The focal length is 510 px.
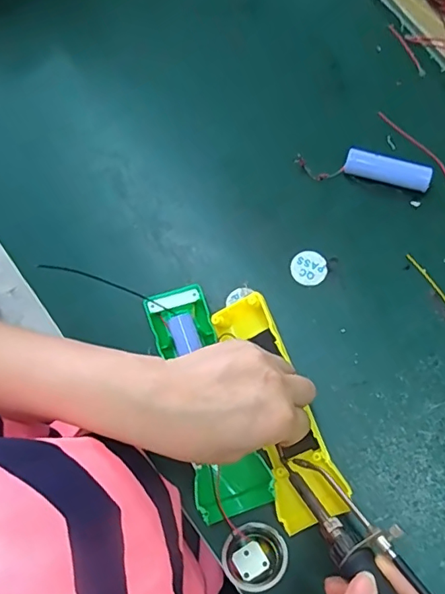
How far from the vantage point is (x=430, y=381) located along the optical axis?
35.9 centimetres

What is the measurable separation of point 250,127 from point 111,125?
114 mm

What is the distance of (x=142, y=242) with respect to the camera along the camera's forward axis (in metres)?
0.42

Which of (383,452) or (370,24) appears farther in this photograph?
(370,24)

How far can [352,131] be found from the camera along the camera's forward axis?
42.8cm

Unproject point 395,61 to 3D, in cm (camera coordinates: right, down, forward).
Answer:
(14.9, -19.7, 44.6)

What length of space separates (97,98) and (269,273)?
0.21 m

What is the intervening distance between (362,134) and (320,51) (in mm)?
82

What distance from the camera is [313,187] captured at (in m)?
0.42

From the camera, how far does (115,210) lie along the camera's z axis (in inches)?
16.69

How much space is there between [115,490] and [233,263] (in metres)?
0.20

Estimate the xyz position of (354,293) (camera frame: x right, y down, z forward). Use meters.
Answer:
(0.102, -0.002, 0.387)

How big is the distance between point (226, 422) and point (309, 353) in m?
0.12

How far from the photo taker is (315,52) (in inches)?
17.75

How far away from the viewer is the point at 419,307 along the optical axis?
1.235 feet

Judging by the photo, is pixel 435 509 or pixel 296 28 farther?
pixel 296 28

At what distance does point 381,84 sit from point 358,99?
0.082ft

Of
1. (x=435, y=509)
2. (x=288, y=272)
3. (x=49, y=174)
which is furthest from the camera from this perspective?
(x=49, y=174)

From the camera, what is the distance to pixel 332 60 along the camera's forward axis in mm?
448

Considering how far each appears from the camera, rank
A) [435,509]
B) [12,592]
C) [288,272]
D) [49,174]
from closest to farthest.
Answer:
[12,592] < [435,509] < [288,272] < [49,174]

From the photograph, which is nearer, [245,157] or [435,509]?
[435,509]

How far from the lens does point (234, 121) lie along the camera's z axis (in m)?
0.44

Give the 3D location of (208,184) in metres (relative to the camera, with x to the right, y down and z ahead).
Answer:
(-0.009, -0.087, 0.425)
